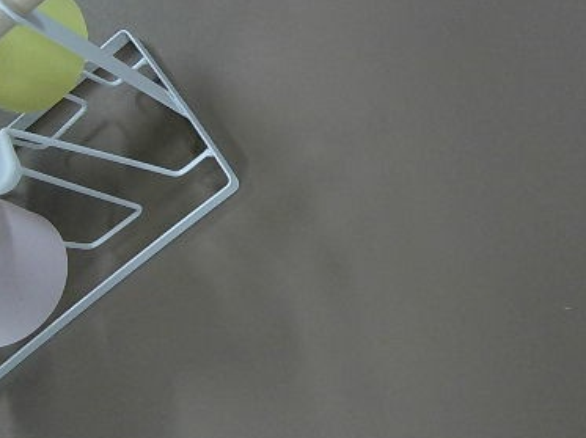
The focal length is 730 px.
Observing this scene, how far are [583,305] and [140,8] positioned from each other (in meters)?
0.336

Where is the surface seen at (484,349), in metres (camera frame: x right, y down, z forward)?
(0.107, 0.073, 0.404)

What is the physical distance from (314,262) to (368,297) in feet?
0.125

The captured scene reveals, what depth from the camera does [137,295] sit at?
0.467 metres

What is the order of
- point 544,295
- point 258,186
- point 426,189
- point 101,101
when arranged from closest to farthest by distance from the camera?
1. point 544,295
2. point 426,189
3. point 258,186
4. point 101,101

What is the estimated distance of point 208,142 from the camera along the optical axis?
1.493ft

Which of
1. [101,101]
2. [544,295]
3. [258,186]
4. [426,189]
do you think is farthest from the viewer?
[101,101]

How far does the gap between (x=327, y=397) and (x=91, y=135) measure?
0.748 ft

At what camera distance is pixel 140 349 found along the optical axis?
1.517 feet

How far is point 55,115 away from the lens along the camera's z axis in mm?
496

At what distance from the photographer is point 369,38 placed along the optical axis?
0.444m

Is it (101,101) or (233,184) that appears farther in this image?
(101,101)

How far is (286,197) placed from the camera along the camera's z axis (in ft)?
1.468

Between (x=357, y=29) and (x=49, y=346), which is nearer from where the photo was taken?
(x=357, y=29)

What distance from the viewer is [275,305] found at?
17.38 inches

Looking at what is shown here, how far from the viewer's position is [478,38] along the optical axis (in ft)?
1.395

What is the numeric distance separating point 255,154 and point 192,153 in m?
0.041

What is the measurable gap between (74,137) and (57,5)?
11.9 cm

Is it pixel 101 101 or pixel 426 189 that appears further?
pixel 101 101

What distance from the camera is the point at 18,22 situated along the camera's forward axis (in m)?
0.313

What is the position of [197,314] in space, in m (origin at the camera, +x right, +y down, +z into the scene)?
(-0.058, 0.058, 0.455)

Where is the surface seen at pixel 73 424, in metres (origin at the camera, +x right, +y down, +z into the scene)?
(-0.136, 0.127, 0.469)

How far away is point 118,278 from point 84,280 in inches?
1.00
